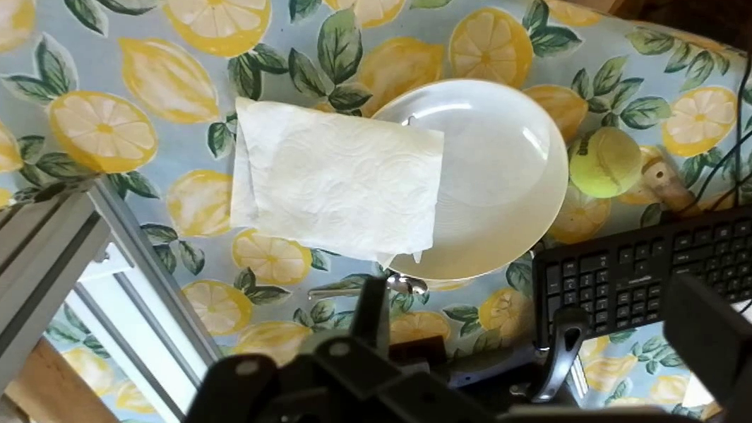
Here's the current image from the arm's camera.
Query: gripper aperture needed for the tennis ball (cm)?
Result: about 6.5 centimeters
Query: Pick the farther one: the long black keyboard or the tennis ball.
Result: the long black keyboard
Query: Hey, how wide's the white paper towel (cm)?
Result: about 19.0 centimeters
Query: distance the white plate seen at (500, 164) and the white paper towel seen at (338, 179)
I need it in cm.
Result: about 15.8 centimeters
